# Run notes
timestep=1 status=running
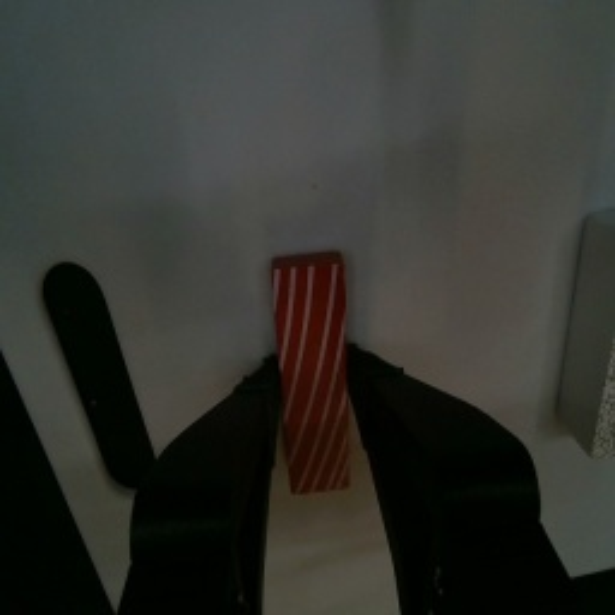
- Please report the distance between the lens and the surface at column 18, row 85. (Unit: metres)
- Roughly 0.107 meters.
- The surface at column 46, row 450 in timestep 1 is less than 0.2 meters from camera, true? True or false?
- True.
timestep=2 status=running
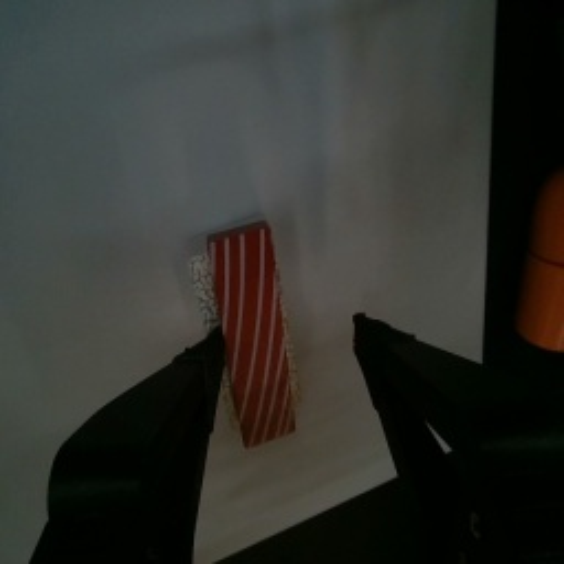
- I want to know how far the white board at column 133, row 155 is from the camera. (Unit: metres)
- Roughly 0.132 meters.
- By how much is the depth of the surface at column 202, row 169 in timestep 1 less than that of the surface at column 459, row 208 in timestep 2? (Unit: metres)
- 0.044 meters.
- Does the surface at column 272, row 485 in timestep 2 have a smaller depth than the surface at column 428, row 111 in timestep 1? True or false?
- False.
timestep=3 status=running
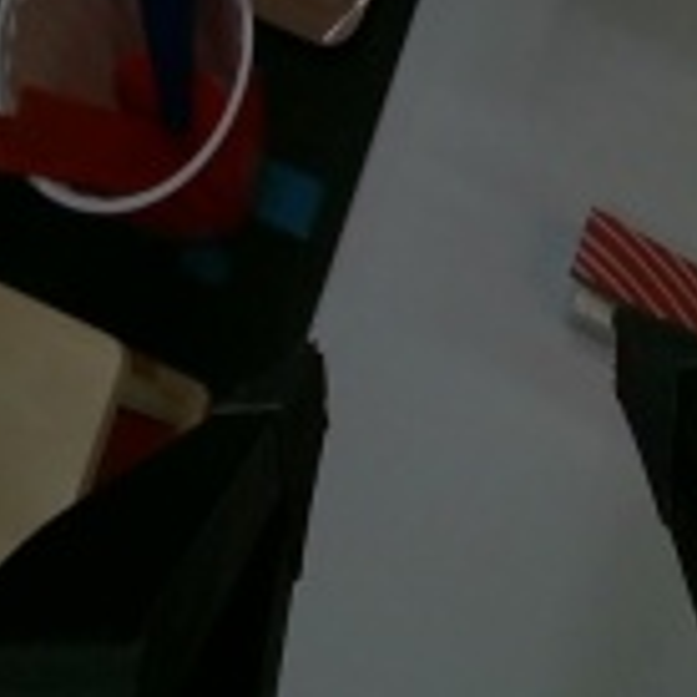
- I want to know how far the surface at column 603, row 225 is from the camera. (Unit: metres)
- Roughly 0.328 meters.
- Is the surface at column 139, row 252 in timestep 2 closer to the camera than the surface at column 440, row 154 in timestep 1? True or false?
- False.
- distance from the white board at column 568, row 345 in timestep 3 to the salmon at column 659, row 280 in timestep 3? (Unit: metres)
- Roughly 0.046 meters.
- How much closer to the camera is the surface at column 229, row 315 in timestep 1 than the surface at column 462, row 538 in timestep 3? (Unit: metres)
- 0.219 meters.
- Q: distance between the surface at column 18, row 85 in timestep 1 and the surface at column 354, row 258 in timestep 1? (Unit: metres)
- Roughly 0.106 meters.
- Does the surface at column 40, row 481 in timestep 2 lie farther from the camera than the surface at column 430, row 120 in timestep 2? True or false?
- True.
